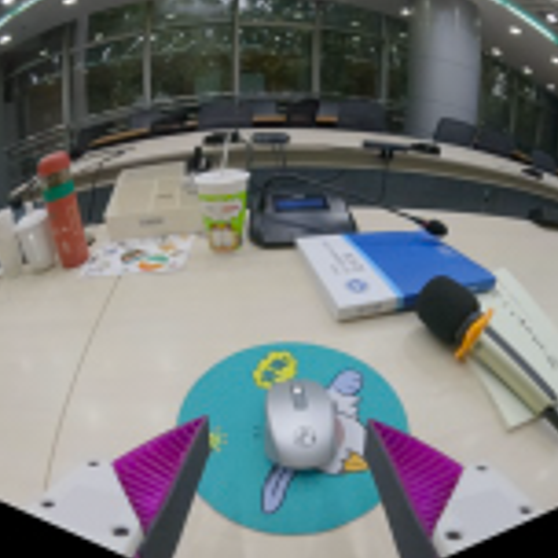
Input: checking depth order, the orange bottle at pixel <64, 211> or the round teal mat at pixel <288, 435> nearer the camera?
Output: Going with the round teal mat.
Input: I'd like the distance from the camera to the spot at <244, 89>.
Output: 445.3 centimeters from the camera.
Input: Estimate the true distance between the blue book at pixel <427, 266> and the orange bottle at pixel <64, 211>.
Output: They're about 63.9 centimeters apart.
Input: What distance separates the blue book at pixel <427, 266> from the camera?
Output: That's 47.9 centimeters.
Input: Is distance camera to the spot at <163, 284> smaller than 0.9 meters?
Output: yes
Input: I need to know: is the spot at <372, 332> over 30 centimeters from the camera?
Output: yes
